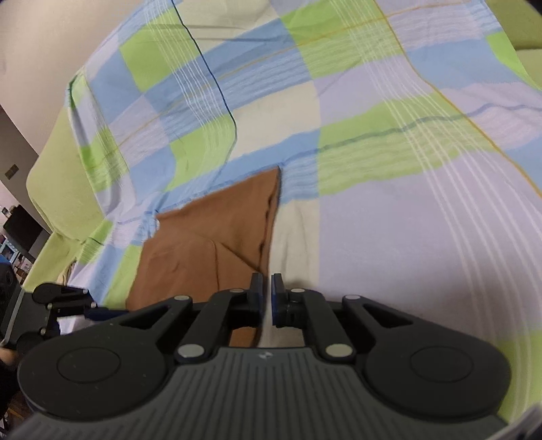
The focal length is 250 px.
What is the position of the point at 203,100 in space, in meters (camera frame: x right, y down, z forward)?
(-0.132, -0.243, 0.444)

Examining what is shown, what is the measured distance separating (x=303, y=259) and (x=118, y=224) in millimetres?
442

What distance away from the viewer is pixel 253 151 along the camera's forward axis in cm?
36.0

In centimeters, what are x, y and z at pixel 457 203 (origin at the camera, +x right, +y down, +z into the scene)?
(13.0, -1.4, 13.7)

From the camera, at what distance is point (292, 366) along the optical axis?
0.053m

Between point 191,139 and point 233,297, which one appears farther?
point 191,139

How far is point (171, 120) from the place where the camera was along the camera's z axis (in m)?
0.471

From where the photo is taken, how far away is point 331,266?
0.551 feet

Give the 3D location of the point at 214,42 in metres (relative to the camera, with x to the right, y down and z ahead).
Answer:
(-0.103, -0.337, 0.374)

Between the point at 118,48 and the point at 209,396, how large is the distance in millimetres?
648

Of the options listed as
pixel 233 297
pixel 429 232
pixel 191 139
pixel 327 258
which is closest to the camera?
pixel 233 297

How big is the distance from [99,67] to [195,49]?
11.12 inches

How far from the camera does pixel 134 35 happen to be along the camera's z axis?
370 mm

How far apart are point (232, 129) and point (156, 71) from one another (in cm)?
21.5

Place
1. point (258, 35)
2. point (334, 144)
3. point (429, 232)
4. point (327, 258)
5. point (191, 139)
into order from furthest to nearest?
point (191, 139) → point (258, 35) → point (334, 144) → point (327, 258) → point (429, 232)

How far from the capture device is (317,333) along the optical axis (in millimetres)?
65

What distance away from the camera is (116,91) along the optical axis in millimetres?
448

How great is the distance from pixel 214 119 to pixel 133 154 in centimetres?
22.8

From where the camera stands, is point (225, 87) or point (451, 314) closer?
point (451, 314)

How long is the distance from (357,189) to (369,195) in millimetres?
14

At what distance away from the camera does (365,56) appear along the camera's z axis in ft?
1.100

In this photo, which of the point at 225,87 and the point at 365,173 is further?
the point at 225,87

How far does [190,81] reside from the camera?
1.390 feet
